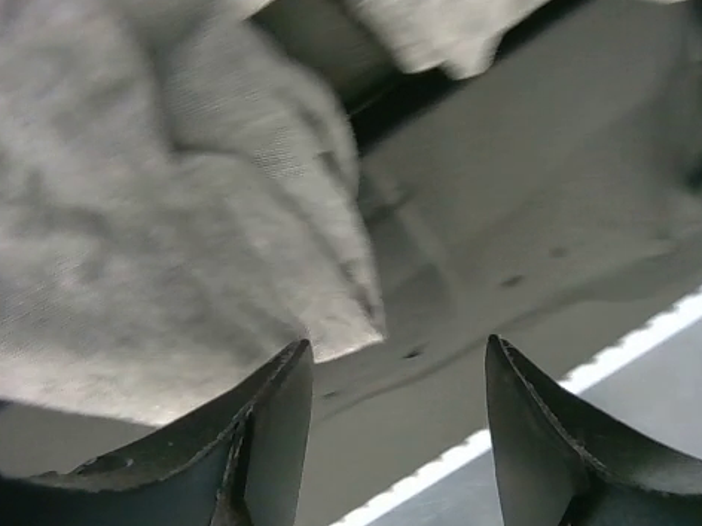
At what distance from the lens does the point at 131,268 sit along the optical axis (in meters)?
0.118

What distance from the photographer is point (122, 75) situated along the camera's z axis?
0.088 m

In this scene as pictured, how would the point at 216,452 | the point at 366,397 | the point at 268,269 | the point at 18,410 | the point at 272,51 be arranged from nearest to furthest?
the point at 216,452
the point at 272,51
the point at 268,269
the point at 18,410
the point at 366,397

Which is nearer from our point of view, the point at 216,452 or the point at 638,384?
the point at 216,452

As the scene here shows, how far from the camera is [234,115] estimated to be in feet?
0.342

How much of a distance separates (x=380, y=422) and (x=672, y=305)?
0.107 meters

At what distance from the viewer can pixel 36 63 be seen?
0.083m

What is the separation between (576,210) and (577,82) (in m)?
0.036

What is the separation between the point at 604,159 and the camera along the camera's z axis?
0.492 feet

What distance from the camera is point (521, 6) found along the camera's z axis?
0.370 feet

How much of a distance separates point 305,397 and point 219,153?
59mm

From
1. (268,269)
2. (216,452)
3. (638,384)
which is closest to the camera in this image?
(216,452)

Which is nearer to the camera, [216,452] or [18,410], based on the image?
[216,452]

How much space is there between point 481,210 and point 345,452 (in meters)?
0.092

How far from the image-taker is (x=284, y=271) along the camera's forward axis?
0.433ft

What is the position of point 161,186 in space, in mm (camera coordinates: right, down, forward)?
(-33, -13, 104)

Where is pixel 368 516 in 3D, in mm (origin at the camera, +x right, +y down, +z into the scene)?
(6, 94, 213)

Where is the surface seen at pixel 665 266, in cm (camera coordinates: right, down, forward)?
(10.1, 0.1, 17.7)

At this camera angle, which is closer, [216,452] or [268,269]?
[216,452]

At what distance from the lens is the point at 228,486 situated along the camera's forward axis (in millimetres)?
78

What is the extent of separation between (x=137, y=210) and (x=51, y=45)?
0.034 metres

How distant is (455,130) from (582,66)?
0.034 metres

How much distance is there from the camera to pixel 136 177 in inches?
3.89
